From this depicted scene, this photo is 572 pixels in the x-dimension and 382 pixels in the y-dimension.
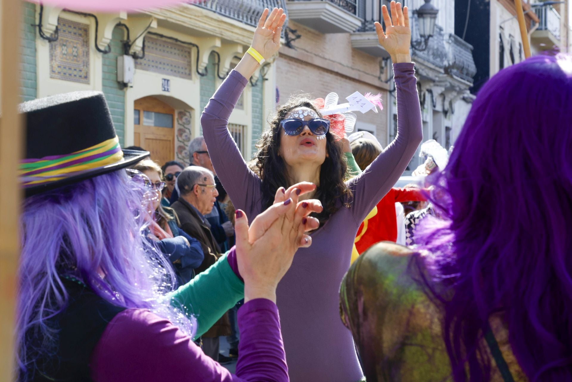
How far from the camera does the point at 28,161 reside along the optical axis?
1.34 metres

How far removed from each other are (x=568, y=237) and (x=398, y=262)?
0.29 meters

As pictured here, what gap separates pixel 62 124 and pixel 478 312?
918 millimetres

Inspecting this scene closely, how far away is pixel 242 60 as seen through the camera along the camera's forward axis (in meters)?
2.73

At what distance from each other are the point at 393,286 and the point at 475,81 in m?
26.8

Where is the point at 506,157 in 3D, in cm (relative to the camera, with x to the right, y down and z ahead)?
(38, -6, 111)

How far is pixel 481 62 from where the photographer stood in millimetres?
25047

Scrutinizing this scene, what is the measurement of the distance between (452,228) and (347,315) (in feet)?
0.87

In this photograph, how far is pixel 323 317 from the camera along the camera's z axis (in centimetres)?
237

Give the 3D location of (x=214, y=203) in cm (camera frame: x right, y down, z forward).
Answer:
(-70, 12, 636)

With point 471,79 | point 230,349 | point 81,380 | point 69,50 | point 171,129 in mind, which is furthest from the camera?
point 471,79

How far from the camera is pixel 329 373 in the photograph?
2297 millimetres

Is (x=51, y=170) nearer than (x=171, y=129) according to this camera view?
Yes

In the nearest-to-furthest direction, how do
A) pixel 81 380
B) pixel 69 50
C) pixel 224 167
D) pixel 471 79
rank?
pixel 81 380 < pixel 224 167 < pixel 69 50 < pixel 471 79

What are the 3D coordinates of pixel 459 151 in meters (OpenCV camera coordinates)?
(0.32, -0.07, 1.19)

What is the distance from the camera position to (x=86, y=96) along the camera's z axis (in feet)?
4.67

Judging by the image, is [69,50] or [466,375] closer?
[466,375]

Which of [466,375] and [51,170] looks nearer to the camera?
[466,375]

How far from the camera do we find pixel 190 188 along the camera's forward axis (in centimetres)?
520

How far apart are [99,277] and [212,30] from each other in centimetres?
982

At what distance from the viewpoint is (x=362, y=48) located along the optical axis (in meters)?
16.2

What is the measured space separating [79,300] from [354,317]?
0.56 metres

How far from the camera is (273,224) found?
147cm
